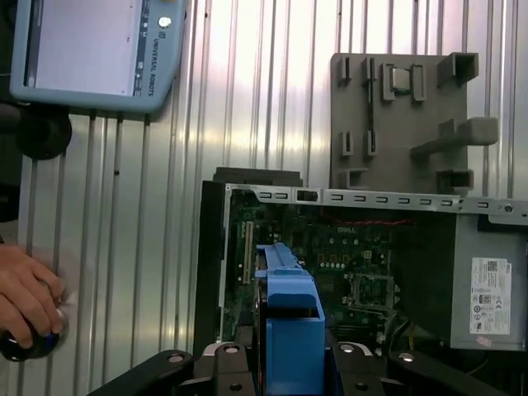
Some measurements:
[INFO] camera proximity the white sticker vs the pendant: the white sticker
